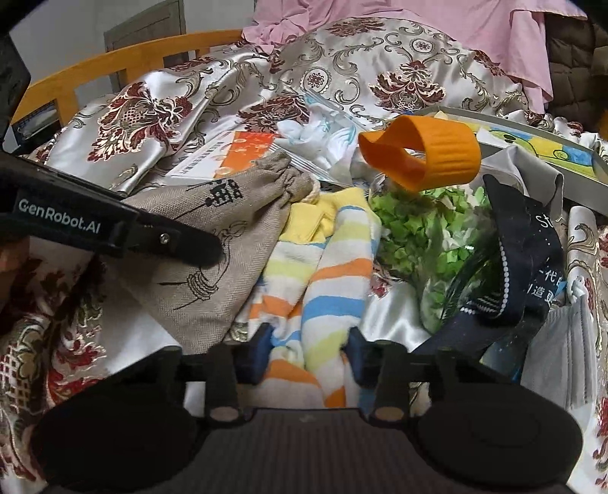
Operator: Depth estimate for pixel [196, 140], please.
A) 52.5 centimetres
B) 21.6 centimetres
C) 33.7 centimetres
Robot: C
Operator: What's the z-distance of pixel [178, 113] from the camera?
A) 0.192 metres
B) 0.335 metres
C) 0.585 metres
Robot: B
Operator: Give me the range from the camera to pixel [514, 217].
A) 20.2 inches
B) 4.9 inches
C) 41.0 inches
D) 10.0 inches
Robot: B
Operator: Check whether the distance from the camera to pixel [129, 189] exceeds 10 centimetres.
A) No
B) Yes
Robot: B
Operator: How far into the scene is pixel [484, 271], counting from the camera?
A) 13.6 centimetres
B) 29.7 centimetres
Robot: A
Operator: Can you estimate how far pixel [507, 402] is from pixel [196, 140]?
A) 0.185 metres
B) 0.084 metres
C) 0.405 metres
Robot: C
